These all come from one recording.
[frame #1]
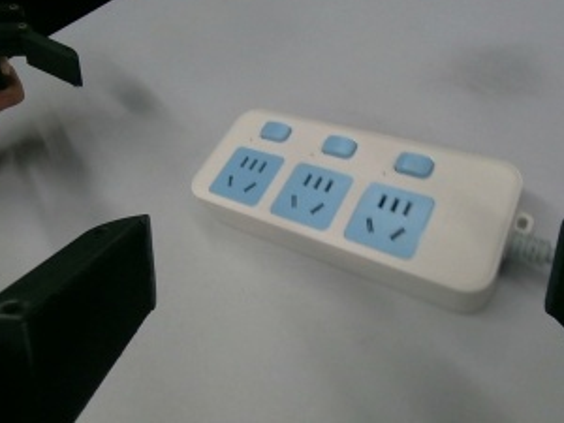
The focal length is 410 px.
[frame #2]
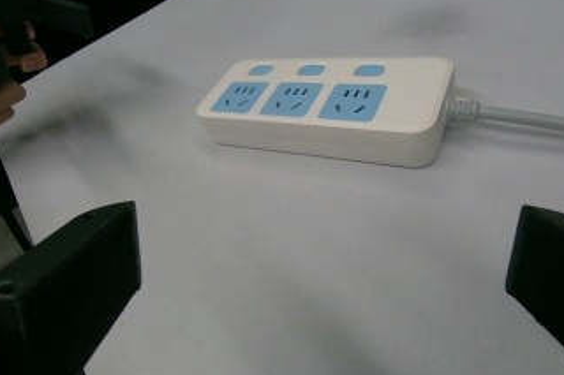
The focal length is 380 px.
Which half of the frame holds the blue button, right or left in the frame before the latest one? right
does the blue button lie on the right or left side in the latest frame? right
